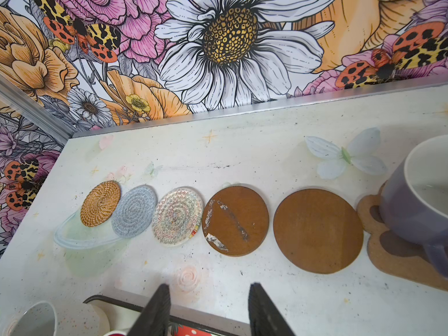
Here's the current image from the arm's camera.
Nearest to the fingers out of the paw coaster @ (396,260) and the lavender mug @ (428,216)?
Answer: It would be the lavender mug.
